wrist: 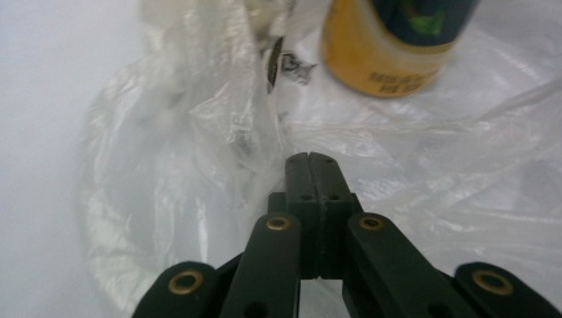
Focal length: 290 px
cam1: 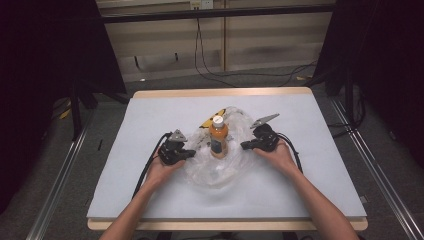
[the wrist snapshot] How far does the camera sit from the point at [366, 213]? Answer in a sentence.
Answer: By my estimate, the point at [366, 213] is 7.4 centimetres from the camera.
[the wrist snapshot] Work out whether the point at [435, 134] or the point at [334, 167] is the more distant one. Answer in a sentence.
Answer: Between the point at [435, 134] and the point at [334, 167], the one lying at greater depth is the point at [435, 134].
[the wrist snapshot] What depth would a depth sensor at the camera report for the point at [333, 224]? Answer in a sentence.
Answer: The z-distance from the camera to the point at [333, 224] is 7.8 centimetres.
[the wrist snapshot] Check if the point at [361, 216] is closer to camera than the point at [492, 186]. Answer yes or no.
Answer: Yes
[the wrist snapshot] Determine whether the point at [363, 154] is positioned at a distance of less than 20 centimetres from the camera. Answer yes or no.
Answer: Yes
